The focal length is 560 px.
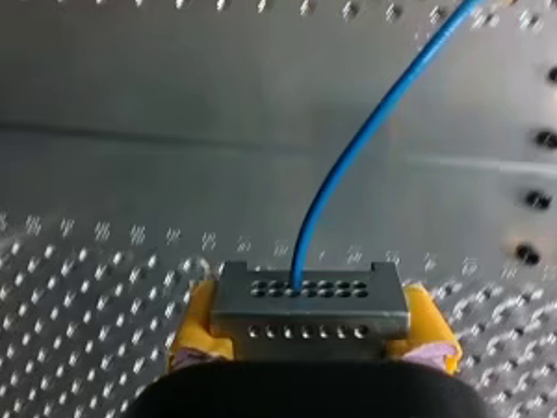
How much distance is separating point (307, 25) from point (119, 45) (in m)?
0.094

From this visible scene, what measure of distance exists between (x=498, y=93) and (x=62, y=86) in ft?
0.712

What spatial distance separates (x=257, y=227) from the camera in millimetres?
300

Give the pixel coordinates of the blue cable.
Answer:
(348, 156)

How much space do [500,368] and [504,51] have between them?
16.8 cm

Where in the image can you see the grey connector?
(310, 309)

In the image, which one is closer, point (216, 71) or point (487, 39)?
point (487, 39)

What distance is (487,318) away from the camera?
295 millimetres

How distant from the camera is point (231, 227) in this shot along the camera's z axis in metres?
0.302

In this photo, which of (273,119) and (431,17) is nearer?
(431,17)

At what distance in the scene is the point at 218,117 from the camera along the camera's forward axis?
28.6cm

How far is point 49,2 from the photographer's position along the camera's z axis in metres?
0.283

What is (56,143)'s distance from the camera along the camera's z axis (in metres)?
0.304

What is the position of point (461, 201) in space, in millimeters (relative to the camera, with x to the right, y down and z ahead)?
(92, -4, 279)

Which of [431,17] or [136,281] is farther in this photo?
[136,281]

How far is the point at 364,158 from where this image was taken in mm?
280

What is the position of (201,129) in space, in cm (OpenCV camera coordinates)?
(-3.9, -4.1, 28.9)

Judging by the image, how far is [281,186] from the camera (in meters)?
0.291

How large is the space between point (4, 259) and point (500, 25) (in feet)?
0.957
